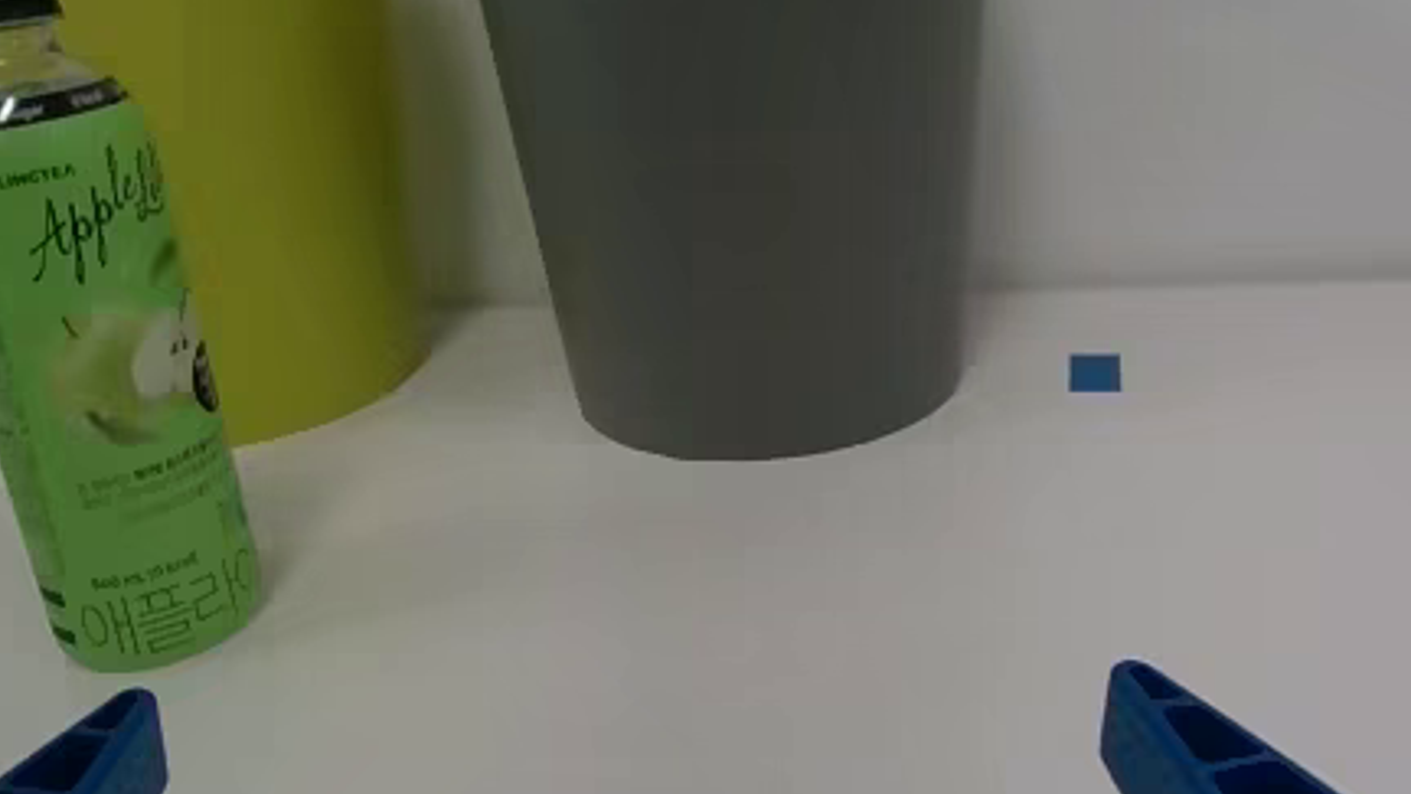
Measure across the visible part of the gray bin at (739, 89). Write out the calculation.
True size ~ 16.5 cm
Opposite edges: (517, 140), (974, 88)
Size in pixels = sqrt((974 - 517)**2 + (140 - 88)**2) = 460 px
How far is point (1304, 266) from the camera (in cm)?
57.6
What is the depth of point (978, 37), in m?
0.458
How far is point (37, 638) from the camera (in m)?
0.407
